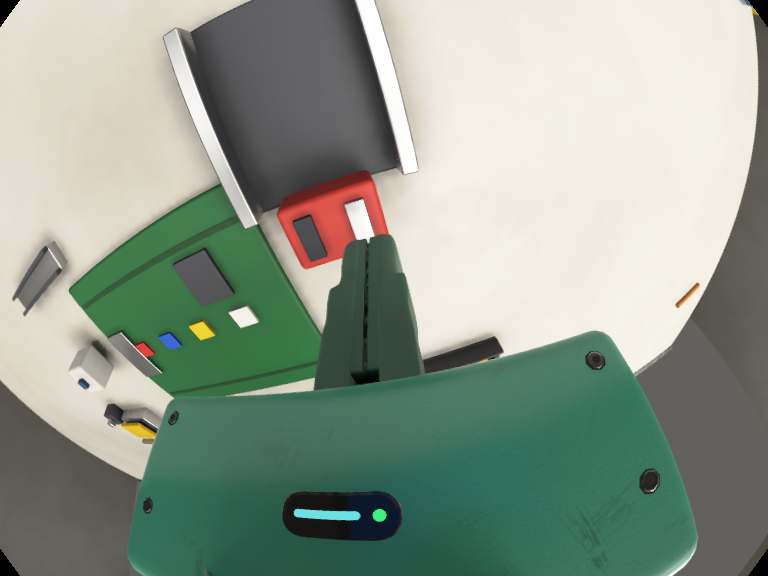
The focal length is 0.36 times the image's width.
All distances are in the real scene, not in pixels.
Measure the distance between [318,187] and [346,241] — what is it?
0.04m

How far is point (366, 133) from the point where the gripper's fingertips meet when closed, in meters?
0.08

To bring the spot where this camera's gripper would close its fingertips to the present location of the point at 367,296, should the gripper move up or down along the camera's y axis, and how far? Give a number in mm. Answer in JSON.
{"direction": "down", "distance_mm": 29}

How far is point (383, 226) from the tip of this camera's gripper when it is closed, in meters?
0.03

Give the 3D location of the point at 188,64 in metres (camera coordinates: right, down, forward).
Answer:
(-0.113, -0.129, 0.096)

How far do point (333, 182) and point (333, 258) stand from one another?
0.161 feet

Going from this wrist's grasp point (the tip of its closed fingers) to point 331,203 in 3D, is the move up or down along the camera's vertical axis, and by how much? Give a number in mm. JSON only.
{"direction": "up", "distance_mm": 23}

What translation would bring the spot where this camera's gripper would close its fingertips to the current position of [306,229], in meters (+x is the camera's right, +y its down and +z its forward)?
(-0.040, -0.008, 0.014)

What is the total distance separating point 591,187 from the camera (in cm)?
22.0

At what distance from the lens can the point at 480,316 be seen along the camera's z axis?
0.31 meters

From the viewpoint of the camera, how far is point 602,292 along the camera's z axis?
1.090ft

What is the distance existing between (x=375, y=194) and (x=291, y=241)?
5.9 cm

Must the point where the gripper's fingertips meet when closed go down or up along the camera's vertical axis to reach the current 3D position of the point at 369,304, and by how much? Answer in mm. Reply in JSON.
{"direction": "down", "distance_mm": 31}

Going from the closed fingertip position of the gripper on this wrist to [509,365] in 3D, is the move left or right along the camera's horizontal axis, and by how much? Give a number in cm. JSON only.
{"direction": "right", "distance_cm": 2.8}

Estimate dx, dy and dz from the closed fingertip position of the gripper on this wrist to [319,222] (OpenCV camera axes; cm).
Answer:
(-3.3, -1.3, 1.7)

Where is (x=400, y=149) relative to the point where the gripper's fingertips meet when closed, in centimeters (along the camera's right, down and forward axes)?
(1.5, -5.9, 1.3)

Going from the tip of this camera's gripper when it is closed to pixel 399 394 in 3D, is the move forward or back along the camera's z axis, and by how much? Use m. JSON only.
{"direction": "back", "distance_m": 0.097}

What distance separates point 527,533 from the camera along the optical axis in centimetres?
2.3

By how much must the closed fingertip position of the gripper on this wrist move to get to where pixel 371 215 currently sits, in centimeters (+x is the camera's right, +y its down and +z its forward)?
(-0.2, -1.7, 2.0)

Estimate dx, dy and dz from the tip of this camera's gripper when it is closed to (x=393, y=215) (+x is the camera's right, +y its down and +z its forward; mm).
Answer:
(13, -31, 71)
